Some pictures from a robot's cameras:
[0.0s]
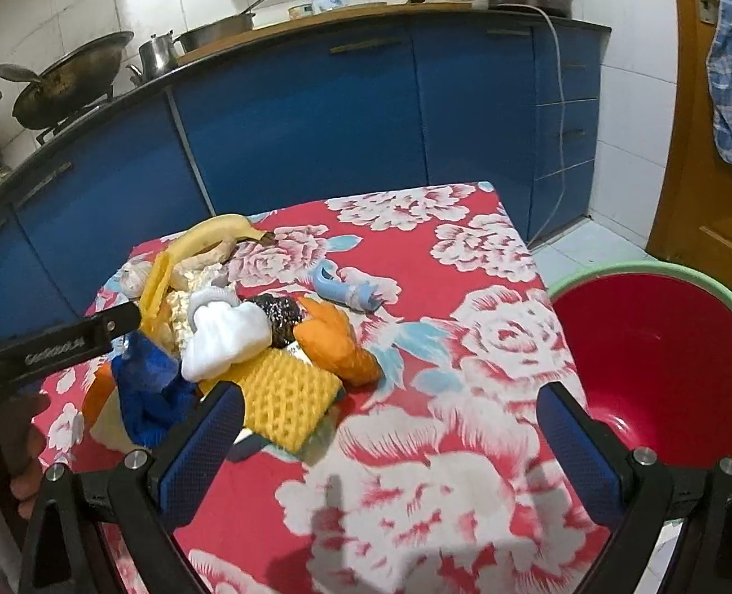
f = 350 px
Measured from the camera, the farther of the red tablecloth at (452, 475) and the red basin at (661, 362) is the red basin.
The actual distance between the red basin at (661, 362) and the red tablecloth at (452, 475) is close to 31.6 centimeters.
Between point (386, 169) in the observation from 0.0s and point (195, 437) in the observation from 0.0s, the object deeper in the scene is point (386, 169) in the observation from 0.0s.
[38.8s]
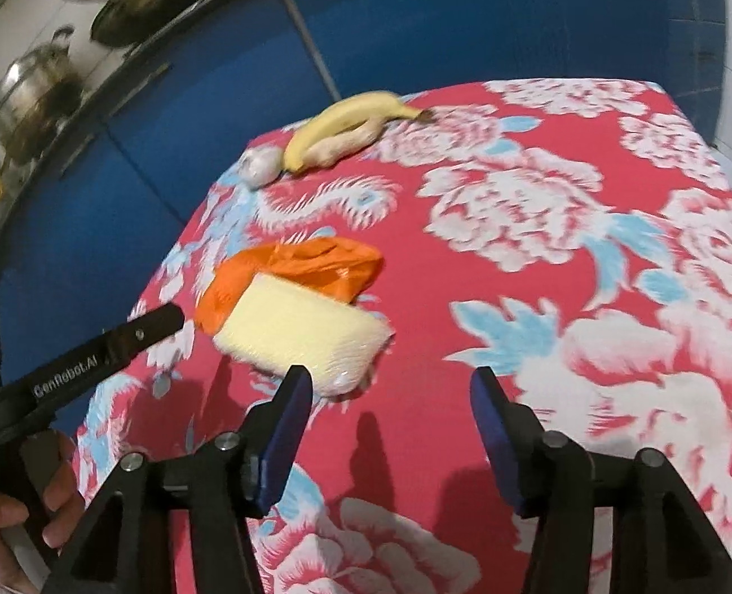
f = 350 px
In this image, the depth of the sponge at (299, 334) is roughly 17.3 centimeters.
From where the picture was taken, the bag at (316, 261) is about 20.5 centimeters away.
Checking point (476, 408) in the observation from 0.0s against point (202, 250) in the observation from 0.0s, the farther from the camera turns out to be point (202, 250) in the observation from 0.0s.
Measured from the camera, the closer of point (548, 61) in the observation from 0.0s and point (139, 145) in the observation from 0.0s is point (139, 145) in the observation from 0.0s.
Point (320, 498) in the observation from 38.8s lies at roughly 14.9 centimeters from the camera.
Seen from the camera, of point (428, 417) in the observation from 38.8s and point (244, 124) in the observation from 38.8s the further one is point (244, 124) in the observation from 38.8s.
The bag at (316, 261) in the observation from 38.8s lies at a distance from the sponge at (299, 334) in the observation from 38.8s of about 5.2 centimeters.
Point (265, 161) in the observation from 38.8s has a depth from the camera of 33.7 centimeters.
